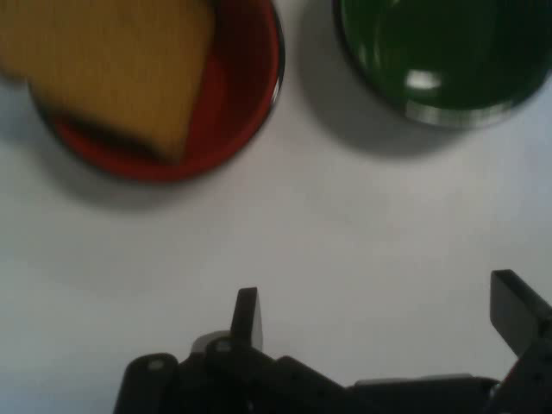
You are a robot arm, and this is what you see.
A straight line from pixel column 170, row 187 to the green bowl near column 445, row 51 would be 21.3 centimetres long.
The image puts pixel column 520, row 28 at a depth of 35.1 centimetres.
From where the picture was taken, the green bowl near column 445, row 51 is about 36.7 centimetres away.
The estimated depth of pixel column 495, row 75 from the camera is 35.8 centimetres.
